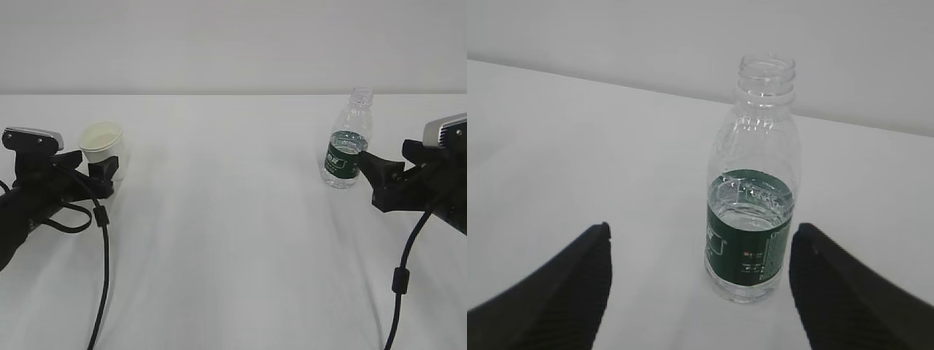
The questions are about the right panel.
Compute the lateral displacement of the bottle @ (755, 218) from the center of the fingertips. Right by 3.5 centimetres
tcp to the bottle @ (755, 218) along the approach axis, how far 8.1 centimetres
